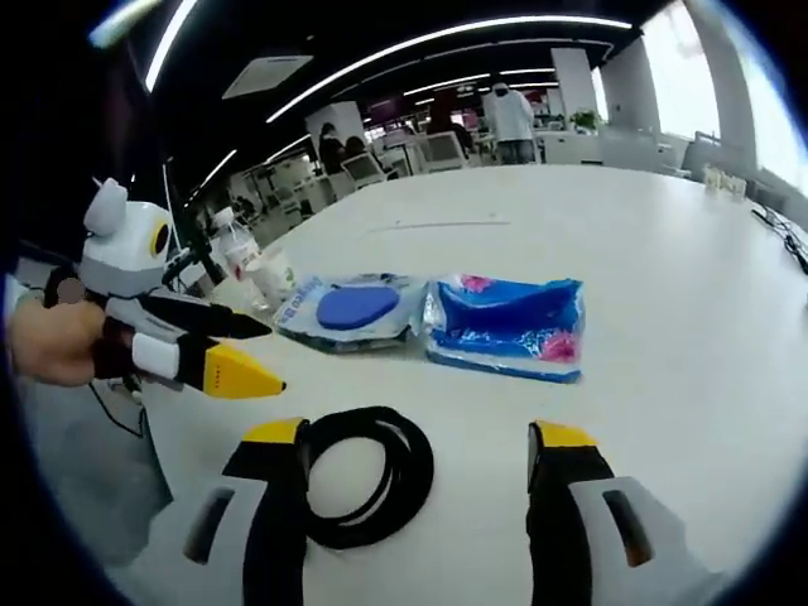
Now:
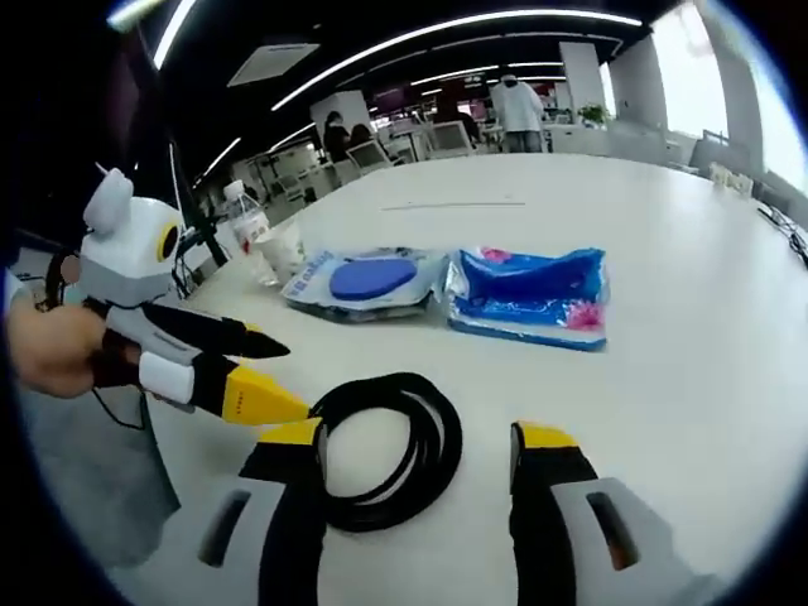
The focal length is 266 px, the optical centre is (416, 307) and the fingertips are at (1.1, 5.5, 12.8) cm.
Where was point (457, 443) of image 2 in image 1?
[429, 470]
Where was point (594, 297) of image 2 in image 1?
[570, 326]
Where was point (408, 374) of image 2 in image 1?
[384, 407]
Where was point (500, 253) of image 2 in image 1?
[480, 280]
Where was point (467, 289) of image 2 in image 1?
[445, 321]
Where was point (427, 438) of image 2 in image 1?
[401, 465]
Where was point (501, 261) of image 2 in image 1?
[480, 290]
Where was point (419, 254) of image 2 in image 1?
[403, 281]
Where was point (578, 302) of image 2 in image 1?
[555, 331]
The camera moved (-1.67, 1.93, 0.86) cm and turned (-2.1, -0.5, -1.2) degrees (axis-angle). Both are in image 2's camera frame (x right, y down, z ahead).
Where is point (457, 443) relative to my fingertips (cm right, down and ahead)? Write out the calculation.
Same point in image 1: (429, 470)
Lens distortion: too large to triangulate
Estimated depth ≈ 13.2 cm
Right of the camera ≈ 2.3 cm
Down from the camera ≈ 7.5 cm
From the fingertips = (right, down, depth) - fingertips = (2.3, 7.5, 13.2) - (1.1, 5.5, 12.8) = (1.2, 2.0, 0.4) cm
Would closing now pinch that exact spot? no
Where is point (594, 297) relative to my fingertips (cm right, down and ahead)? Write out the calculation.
Same point in image 1: (570, 326)
Lens distortion: too large to triangulate
Estimated depth ≈ 17.8 cm
Right of the camera ≈ 14.2 cm
Down from the camera ≈ -0.8 cm
From the fingertips = (right, down, depth) - fingertips = (14.2, -0.8, 17.8) - (1.1, 5.5, 12.8) = (13.1, -6.3, 5.0) cm
Would closing now pinch that exact spot? no
